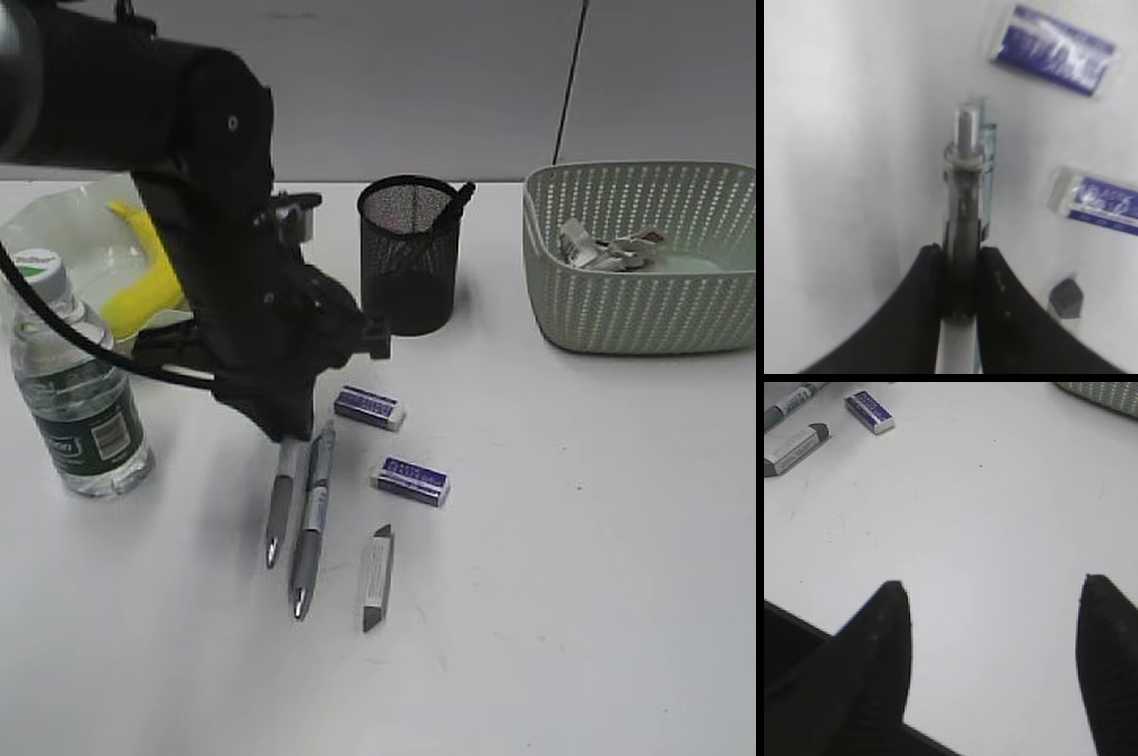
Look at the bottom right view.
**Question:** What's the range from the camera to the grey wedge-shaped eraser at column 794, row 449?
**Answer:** The depth is 428 mm.

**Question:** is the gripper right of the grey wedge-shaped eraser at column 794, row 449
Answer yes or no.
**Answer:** yes

